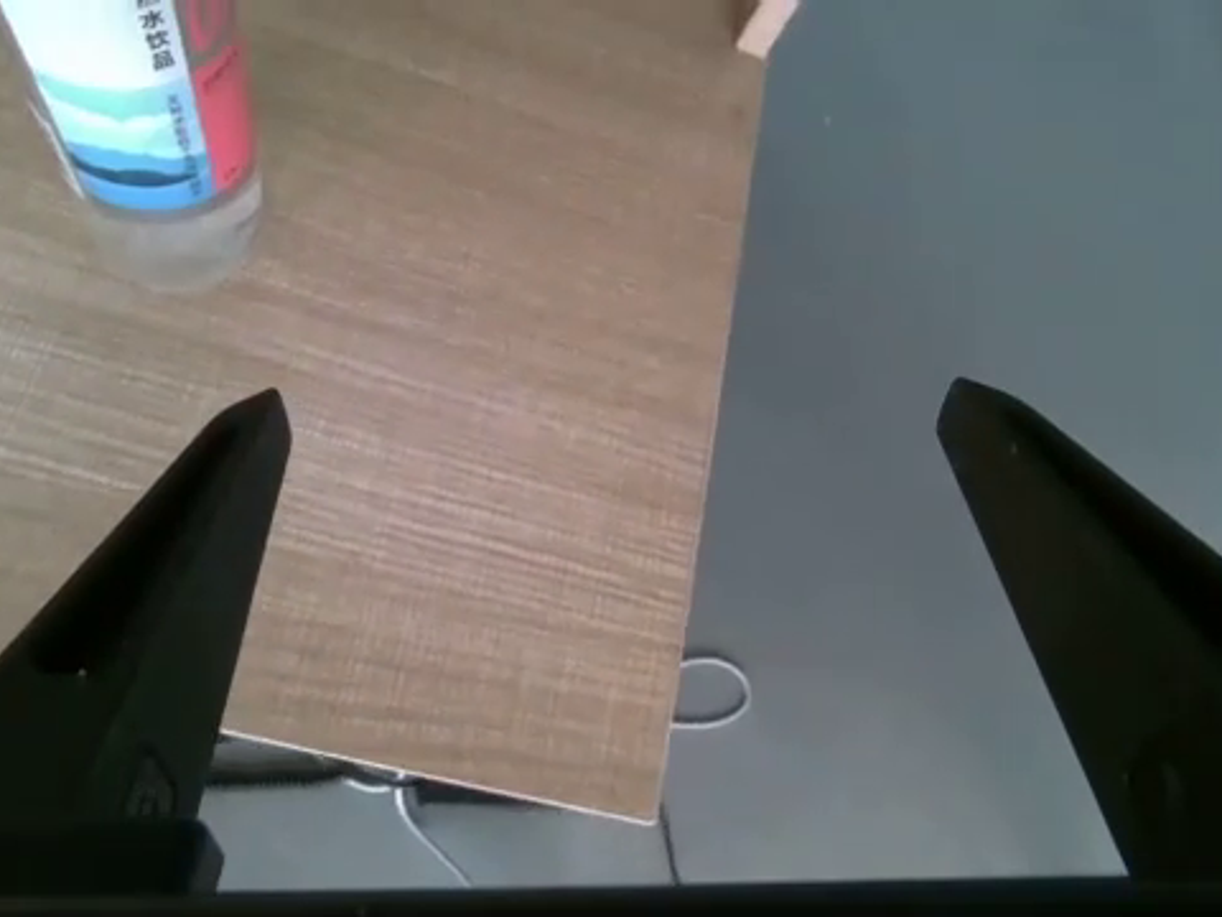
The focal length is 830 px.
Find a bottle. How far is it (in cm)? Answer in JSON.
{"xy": [136, 64], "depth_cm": 19.5}
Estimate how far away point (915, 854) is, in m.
1.11
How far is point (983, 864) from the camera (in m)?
1.13
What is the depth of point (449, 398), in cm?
30.4
